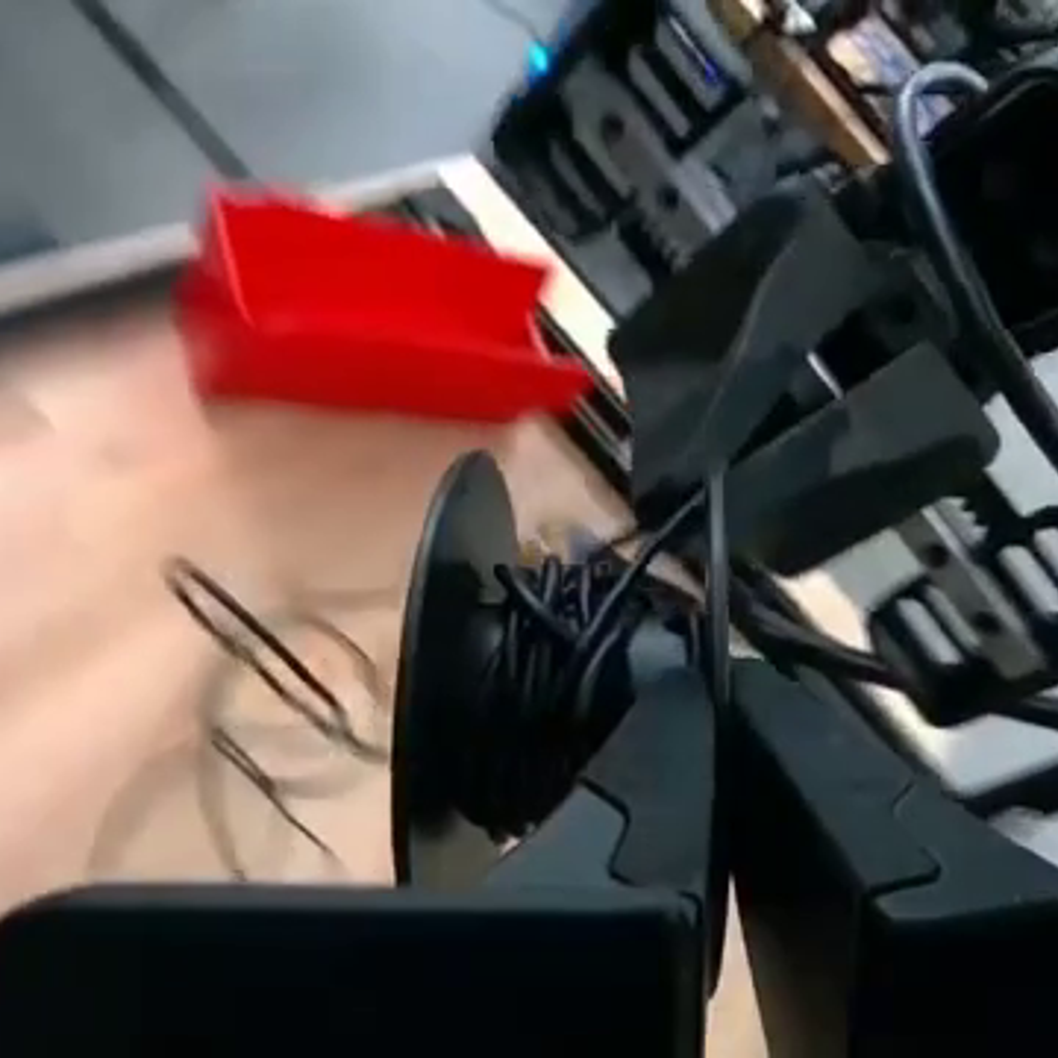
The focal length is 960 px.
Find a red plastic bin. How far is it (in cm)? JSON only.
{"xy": [301, 283], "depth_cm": 65.2}
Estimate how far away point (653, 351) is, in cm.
20.7
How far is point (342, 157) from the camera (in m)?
2.092
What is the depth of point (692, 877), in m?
0.061
